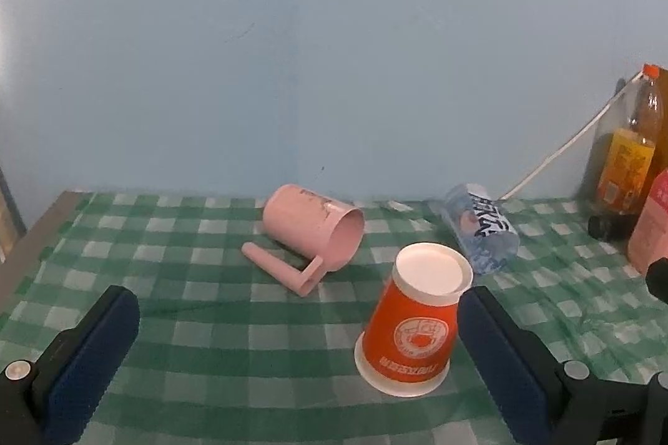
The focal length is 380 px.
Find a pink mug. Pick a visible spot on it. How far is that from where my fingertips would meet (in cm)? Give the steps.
Where the fingertips would meet: pixel (295, 275), depth ≈ 13.1 cm
Pink mug: pixel (317, 227), depth ≈ 38.5 cm
Ahead = object depth - fingertip depth = 38.5 - 13.1 = 25.4 cm
Right of the fingertips ≈ 2.2 cm
Down from the fingertips ≈ 1.8 cm
Distance = √(ahead² + right² + down²) = √(25.4² + 2.2² + 1.8²) = 25.6 cm
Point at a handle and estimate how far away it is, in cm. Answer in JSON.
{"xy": [296, 280], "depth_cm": 37.2}
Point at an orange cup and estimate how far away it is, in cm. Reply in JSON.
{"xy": [407, 339], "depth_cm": 25.1}
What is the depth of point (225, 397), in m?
0.266
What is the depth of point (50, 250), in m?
0.404
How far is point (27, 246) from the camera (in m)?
0.403
